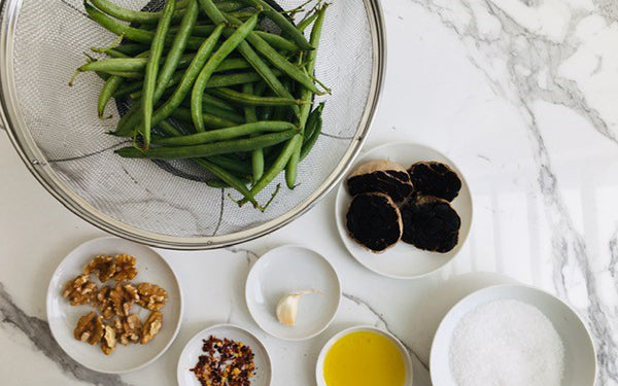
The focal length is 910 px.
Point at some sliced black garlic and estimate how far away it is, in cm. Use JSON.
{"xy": [380, 179], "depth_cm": 66.4}
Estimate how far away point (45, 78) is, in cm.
61.6
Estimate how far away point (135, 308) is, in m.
0.684
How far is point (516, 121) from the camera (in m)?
0.714
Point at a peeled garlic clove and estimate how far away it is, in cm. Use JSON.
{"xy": [290, 307], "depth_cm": 67.7}
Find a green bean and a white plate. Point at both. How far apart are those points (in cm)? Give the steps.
Green bean: pixel (306, 97), depth ~ 60.8 cm
White plate: pixel (403, 251), depth ~ 69.0 cm
Difference in the image plane ~ 13.1 cm
Depth difference = 69.0 - 60.8 = 8.2 cm
Distance = sqrt(difference in the image plane**2 + depth difference**2) = sqrt(13.1**2 + 8.2**2) = 15.5 cm
